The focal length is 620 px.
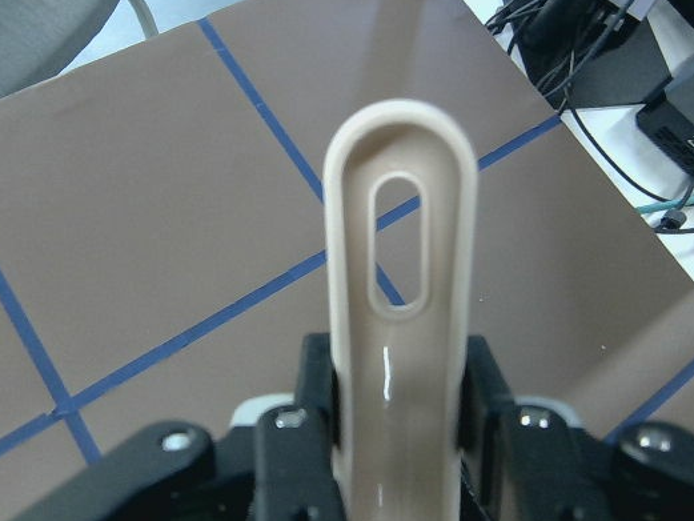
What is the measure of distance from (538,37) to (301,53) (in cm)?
25.0

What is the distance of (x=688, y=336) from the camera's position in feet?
1.653

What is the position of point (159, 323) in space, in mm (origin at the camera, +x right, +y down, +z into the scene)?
(-131, 44, 439)

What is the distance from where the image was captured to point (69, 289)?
438 millimetres

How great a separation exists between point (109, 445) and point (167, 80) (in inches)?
11.04

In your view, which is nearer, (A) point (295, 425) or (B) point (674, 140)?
(A) point (295, 425)

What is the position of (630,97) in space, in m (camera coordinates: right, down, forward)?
(0.308, -0.176, 0.666)

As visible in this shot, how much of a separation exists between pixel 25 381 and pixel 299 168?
24.4 cm

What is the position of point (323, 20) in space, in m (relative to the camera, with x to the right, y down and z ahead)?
(-0.021, -0.211, 0.540)

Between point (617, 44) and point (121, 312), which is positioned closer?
point (121, 312)

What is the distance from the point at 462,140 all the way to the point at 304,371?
6.1cm

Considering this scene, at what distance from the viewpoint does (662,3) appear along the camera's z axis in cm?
71.2

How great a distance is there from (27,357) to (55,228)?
0.093 m

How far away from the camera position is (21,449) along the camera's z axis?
0.402 meters

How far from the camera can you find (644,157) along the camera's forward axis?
0.645m

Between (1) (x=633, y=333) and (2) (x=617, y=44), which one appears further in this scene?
(2) (x=617, y=44)

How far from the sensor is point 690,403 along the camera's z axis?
1.594 ft

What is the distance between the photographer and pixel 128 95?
49.0 centimetres

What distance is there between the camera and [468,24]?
22.15 inches

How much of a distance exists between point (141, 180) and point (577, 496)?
0.435m

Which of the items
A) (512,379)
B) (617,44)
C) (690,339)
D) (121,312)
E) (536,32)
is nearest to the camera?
(121,312)

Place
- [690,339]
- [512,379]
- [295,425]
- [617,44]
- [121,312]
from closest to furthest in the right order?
[295,425], [121,312], [512,379], [690,339], [617,44]

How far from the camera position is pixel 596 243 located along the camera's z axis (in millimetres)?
515
